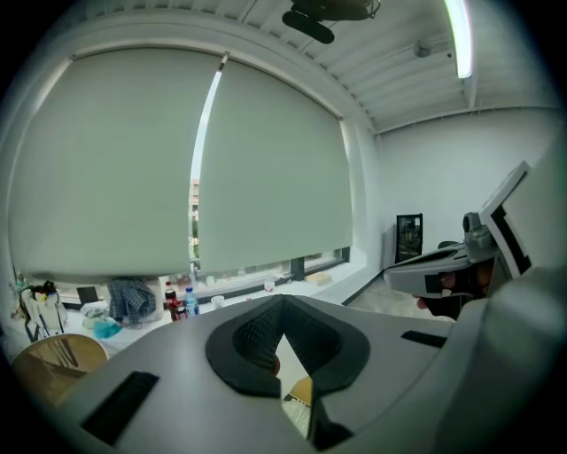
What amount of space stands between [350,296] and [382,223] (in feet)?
4.336

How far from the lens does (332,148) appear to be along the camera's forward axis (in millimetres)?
1385

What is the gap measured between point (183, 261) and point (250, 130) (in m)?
0.941

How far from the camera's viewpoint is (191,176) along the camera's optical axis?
63.7cm

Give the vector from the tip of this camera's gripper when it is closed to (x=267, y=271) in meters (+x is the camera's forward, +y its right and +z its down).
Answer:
(1.182, -0.146, 0.405)

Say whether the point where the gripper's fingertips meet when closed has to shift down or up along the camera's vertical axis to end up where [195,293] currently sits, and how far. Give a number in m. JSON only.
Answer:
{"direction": "down", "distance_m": 0.446}

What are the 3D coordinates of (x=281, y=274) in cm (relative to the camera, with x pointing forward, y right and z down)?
(126.1, -0.5, 47.4)

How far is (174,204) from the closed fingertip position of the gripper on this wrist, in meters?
0.751

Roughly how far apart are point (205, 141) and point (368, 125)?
252.1 cm

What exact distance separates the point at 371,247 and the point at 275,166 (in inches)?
62.67

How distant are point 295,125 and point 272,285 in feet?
4.461

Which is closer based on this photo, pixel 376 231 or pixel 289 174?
pixel 289 174

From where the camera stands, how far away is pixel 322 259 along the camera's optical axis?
1621 mm

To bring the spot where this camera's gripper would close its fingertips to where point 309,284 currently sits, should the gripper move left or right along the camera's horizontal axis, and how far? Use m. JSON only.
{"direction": "right", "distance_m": 0.243}

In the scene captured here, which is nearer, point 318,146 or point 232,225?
point 232,225

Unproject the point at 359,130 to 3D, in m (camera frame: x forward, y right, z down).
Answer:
(1.524, 1.116, -1.375)

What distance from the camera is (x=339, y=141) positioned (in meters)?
1.488

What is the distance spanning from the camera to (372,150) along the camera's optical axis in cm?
176.4

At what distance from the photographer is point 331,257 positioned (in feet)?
5.604

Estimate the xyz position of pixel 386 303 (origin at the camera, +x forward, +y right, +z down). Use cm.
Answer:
(138.9, 143.0, 106.0)

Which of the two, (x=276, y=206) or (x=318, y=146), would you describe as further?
(x=318, y=146)

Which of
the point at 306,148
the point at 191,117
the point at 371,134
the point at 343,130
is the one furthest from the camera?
the point at 371,134

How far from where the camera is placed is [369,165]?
5.317 feet

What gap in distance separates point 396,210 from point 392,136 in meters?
1.357

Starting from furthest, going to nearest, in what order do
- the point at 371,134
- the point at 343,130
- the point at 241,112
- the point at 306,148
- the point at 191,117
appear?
the point at 371,134, the point at 343,130, the point at 306,148, the point at 241,112, the point at 191,117

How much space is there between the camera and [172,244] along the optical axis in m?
0.551

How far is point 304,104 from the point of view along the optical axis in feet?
3.792
